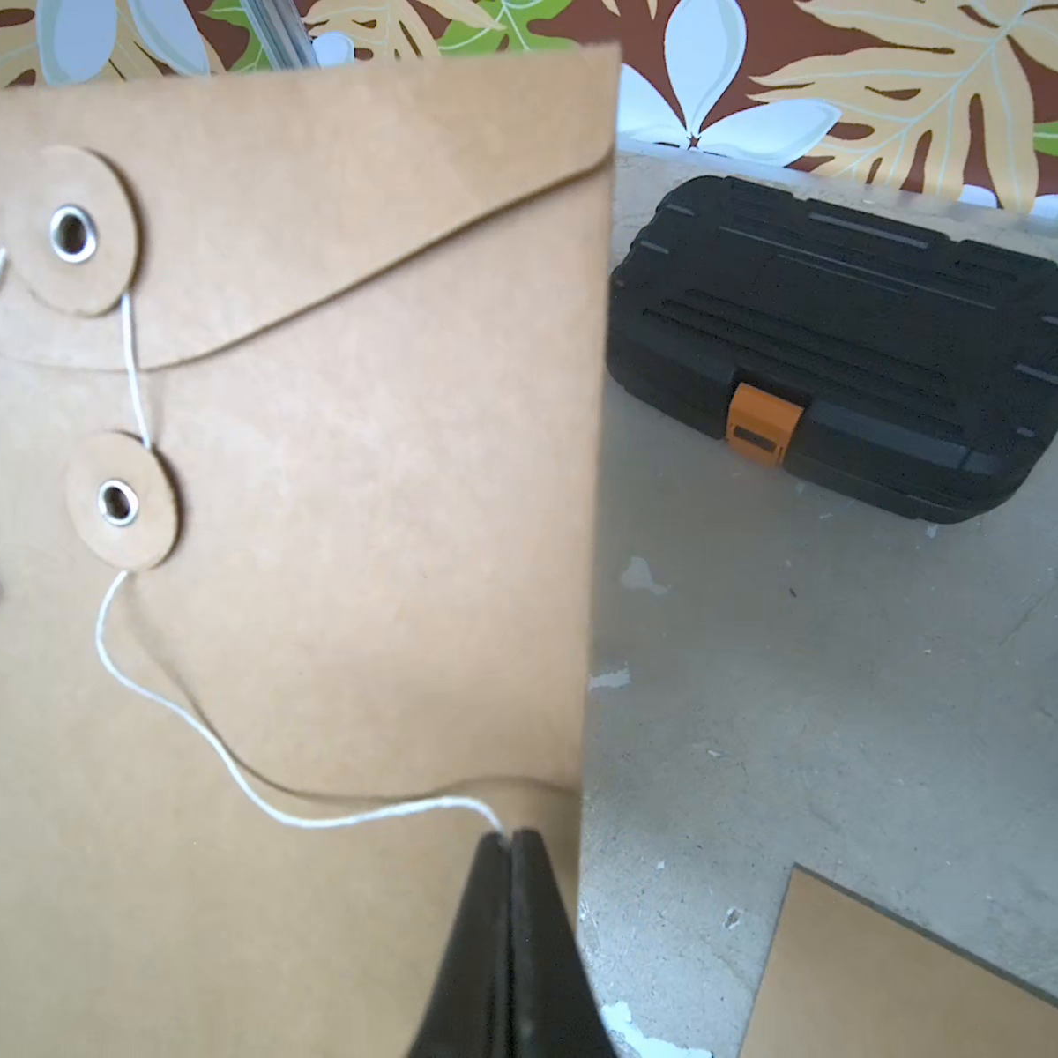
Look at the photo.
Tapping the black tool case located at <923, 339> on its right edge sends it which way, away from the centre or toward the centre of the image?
toward the centre
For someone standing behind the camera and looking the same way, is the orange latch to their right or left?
right
